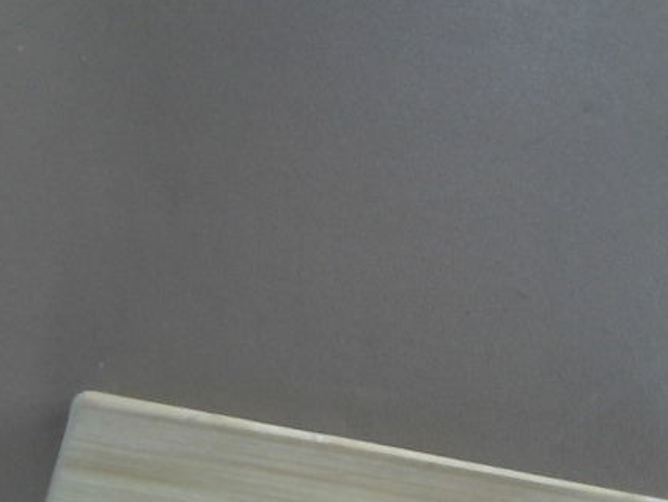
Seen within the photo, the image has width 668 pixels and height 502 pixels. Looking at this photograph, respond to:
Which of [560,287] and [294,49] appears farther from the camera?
[294,49]

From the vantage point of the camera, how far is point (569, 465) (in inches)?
7.72

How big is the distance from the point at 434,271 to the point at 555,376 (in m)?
0.045

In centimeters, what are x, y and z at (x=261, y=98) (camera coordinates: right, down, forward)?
(-2.3, -4.8, 23.1)

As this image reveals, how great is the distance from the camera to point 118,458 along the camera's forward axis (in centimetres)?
18.3

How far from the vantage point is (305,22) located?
0.238m

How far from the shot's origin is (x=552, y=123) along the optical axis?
0.225 meters

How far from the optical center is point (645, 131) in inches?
8.81

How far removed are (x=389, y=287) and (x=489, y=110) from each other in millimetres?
64

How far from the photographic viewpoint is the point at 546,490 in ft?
0.585

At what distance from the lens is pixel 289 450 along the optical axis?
183 mm

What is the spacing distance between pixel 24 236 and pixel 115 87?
0.179ft

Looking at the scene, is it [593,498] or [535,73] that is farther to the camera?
[535,73]

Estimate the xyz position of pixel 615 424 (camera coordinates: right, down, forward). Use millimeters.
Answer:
(78, 48, 199)

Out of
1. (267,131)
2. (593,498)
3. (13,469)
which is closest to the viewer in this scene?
(593,498)

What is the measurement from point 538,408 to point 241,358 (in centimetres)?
8.5

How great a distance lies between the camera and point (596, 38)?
0.765 ft

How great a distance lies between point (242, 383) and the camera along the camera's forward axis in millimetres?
205

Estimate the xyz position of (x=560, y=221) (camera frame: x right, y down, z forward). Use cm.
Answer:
(6.7, -0.9, 21.6)

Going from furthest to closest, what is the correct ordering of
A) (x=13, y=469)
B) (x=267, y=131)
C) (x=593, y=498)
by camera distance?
(x=267, y=131)
(x=13, y=469)
(x=593, y=498)

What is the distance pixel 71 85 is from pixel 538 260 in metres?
0.154

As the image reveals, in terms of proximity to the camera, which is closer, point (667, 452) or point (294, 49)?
point (667, 452)

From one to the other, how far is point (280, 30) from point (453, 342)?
0.113 m
